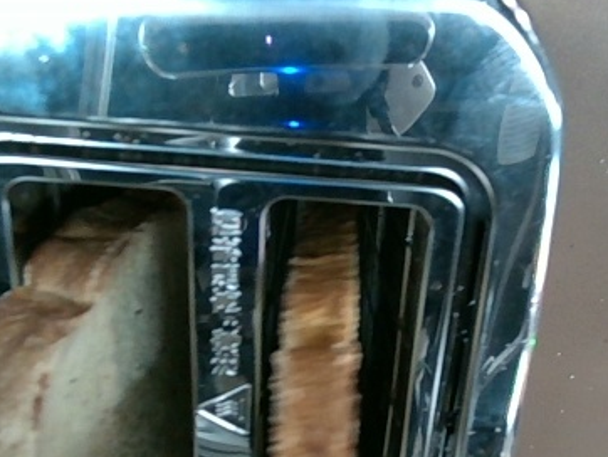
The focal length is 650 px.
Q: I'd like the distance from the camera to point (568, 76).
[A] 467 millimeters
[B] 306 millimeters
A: [B]
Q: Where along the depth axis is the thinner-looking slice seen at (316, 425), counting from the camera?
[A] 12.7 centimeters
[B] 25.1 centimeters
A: [A]
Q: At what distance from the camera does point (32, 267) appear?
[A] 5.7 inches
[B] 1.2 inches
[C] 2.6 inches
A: [A]
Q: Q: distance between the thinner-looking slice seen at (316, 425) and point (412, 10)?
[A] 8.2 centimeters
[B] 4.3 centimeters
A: [A]
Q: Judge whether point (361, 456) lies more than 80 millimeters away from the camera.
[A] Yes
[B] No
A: [A]
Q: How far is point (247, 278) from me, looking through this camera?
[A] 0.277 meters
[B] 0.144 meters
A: [B]
